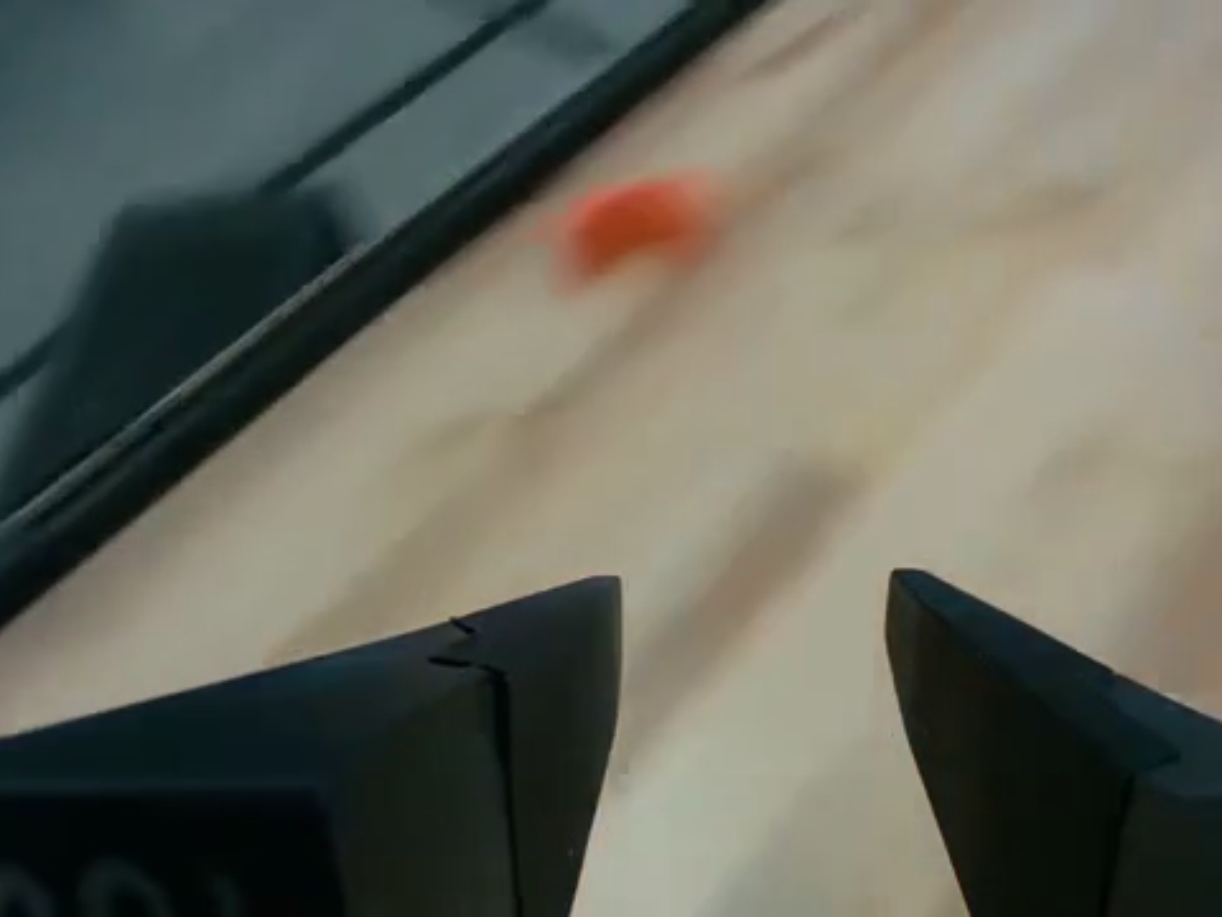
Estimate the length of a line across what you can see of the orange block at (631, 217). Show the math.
Real span ≈ 3.5 cm
Opposite edges: (626, 185), (639, 258)
Span in the image = sqrt((639 - 626)^2 + (258 - 185)^2) = 74 px
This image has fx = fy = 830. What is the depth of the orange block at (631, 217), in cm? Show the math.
Distance from the camera = focal length * real span / span in the image = 830 * 3.5 / 74 = 39.3 cm
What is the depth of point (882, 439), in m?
0.324
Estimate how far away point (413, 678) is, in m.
0.064
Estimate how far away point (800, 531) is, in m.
0.308
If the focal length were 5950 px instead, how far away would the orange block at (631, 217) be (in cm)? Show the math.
Distance from the camera = focal length * real span / span in the image = 5950 * 3.5 / 74 = 281.4 cm
